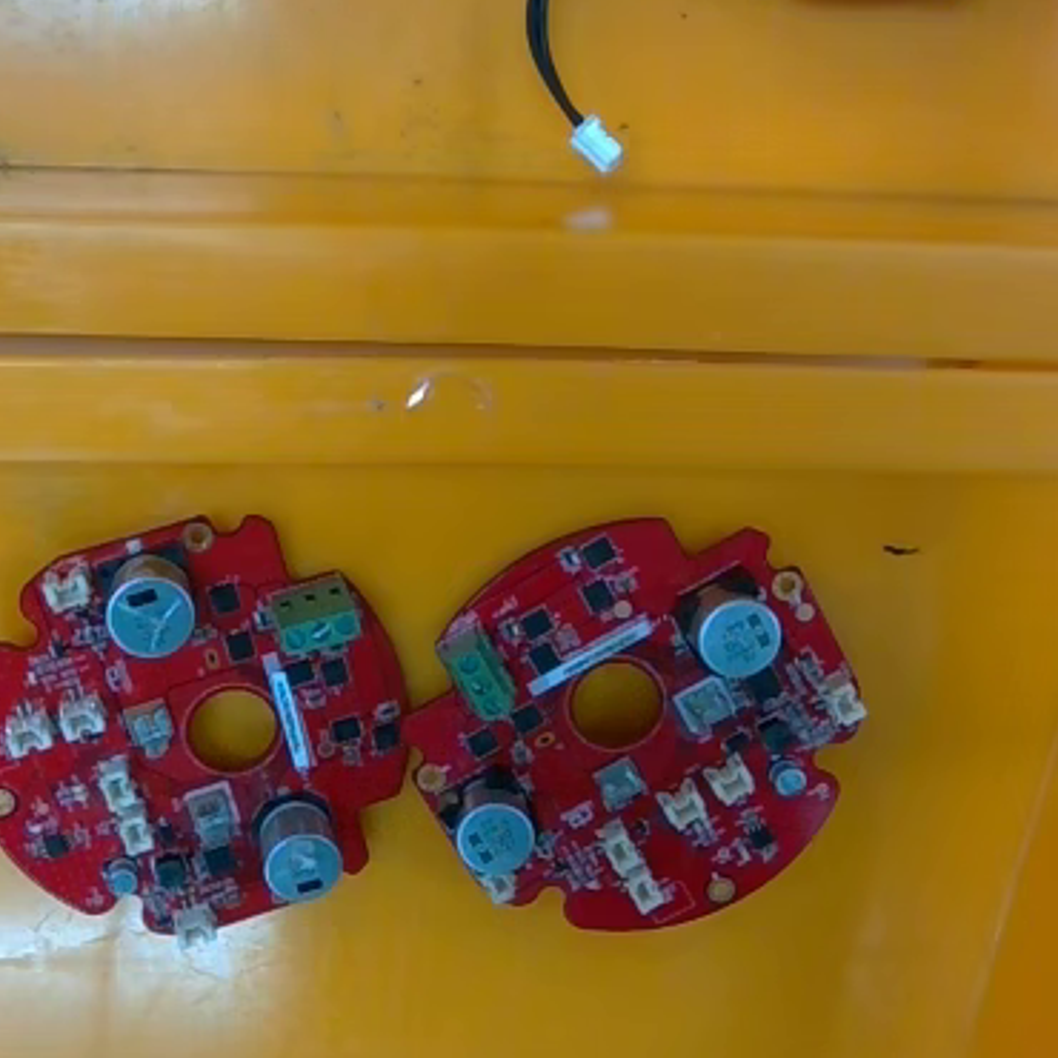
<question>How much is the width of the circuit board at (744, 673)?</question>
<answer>Around 0.091 m.</answer>
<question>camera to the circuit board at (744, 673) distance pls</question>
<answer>Around 0.218 m.</answer>
